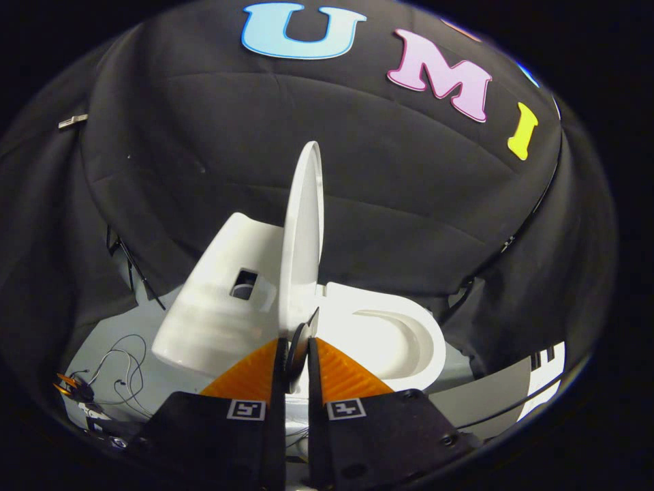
> What depth does the camera see the spot at (159,213) at? Roughly is fine.
71 cm
> Between the spot at (369,382) and the spot at (428,198), what's the distance? Roughly is fine.
69 cm
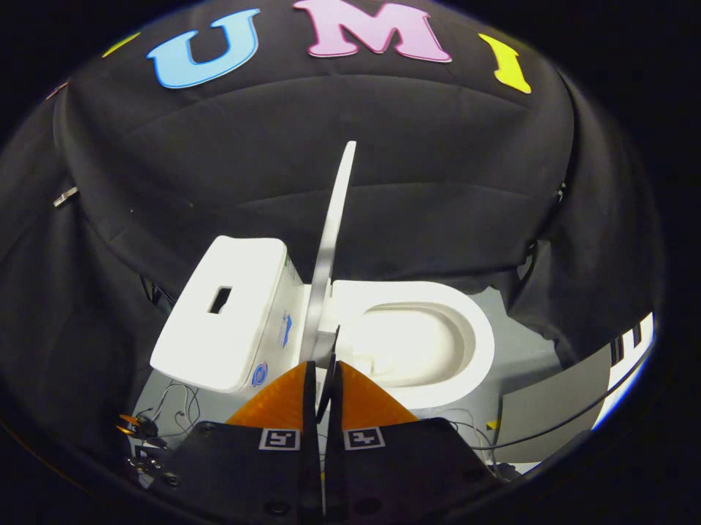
> What depth does the camera see the spot at (231,293) at? Roughly is fine.
36 cm
> Between the spot at (353,321) and the spot at (231,293), what's the distance? Roughly is fine.
29 cm
